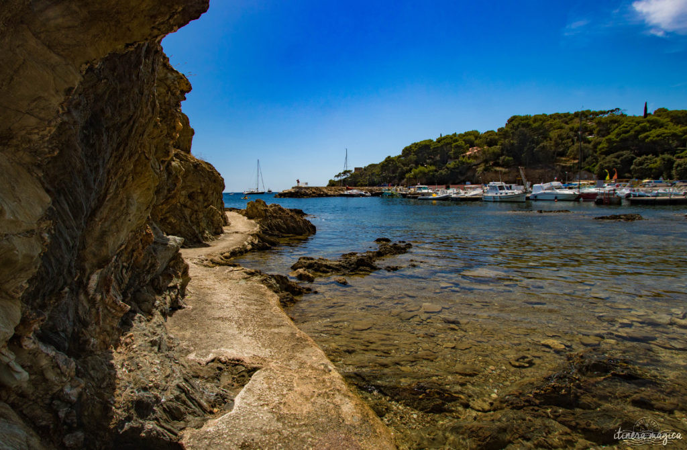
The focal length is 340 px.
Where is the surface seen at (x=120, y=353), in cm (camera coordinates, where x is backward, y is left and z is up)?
(-365, 242, -139)

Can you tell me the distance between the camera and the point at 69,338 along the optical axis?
3074mm

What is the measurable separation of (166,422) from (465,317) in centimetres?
682

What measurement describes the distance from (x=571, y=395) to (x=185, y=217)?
50.5 ft

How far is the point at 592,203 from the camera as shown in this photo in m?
52.0

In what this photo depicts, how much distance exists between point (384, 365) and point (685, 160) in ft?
272

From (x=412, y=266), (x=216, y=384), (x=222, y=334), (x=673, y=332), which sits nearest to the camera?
(x=216, y=384)

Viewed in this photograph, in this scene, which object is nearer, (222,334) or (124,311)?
(124,311)

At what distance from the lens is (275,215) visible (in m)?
25.7

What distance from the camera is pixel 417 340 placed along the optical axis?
22.7 feet

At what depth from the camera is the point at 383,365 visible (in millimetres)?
5898

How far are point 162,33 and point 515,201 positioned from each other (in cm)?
6669

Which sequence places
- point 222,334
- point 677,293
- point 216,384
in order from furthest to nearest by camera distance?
point 677,293
point 222,334
point 216,384

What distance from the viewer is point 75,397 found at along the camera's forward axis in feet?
8.91

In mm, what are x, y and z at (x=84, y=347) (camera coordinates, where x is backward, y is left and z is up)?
(-3182, 2453, -1158)

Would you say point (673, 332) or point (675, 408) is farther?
point (673, 332)

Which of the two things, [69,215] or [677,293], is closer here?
[69,215]

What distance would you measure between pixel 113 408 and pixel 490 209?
50884 mm

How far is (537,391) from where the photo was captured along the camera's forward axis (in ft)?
16.6

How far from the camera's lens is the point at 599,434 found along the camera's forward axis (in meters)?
4.25

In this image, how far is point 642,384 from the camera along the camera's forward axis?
207 inches

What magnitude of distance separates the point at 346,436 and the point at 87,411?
2483 mm

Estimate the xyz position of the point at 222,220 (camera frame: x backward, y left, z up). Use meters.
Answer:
(-20.14, 7.25, 0.26)
